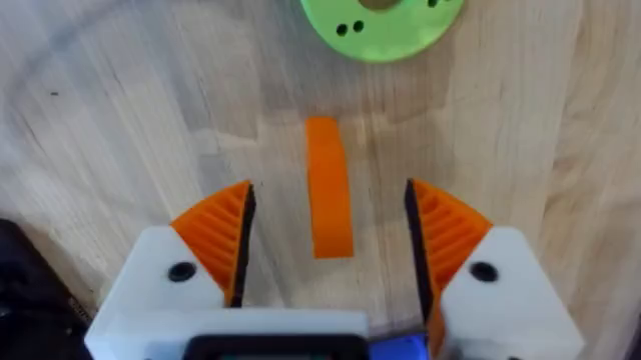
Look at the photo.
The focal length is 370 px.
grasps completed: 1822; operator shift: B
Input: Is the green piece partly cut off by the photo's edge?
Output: Yes, the green piece is cut off at the top edge.
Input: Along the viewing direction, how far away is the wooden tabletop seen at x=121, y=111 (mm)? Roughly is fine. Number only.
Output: 217
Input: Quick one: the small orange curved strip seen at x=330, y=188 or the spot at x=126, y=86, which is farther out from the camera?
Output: spot at x=126, y=86
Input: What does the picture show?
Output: An open gripper is over a light wooden surface with an orange strip between its fingers and a green round piece with holes beyond it.
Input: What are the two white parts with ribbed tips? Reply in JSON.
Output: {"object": "gripper fingers"}
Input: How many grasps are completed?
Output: 1822 grasps are completed.
